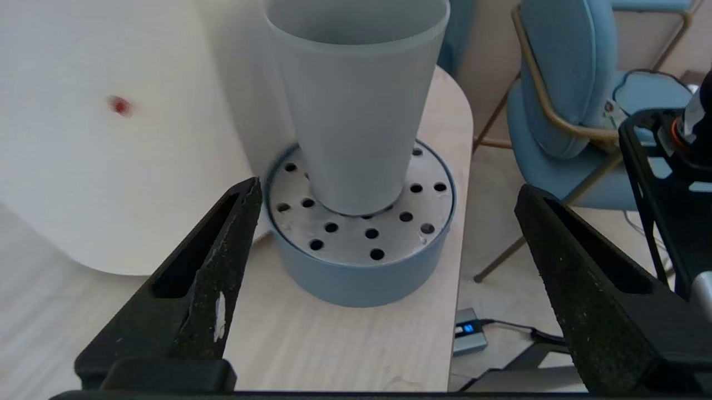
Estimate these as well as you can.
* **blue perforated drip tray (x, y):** (356, 277)
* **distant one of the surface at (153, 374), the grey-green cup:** the grey-green cup
